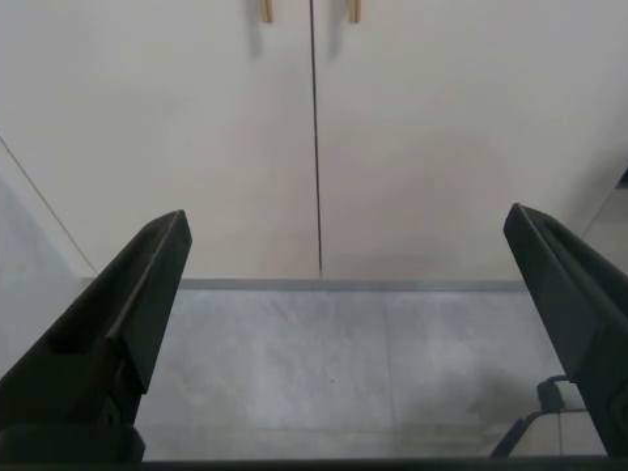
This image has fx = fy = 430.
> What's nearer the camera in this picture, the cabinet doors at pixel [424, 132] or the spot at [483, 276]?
The cabinet doors at pixel [424, 132]
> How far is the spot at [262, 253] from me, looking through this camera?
0.687 meters
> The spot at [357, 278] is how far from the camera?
0.732 meters
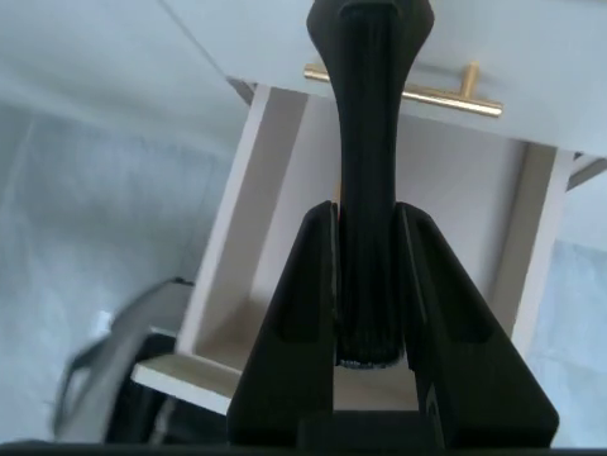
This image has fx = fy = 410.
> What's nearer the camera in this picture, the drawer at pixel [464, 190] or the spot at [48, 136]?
The drawer at pixel [464, 190]
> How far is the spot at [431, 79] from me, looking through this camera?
0.303 meters
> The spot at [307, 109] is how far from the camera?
0.604 meters
